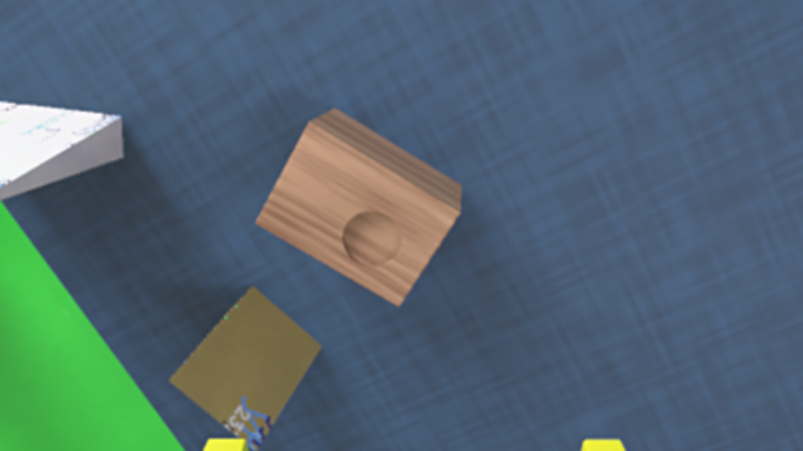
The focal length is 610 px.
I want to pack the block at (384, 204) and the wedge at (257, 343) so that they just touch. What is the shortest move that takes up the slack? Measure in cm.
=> 5
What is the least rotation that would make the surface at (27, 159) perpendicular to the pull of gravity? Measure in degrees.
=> 80
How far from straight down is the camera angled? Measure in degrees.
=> 18
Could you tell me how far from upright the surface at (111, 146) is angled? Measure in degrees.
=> 0
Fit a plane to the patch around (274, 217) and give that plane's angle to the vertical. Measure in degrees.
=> 90
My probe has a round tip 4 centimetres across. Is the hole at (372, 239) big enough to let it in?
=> no
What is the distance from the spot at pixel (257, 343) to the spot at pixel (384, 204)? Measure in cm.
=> 10
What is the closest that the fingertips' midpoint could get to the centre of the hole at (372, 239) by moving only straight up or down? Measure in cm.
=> 3
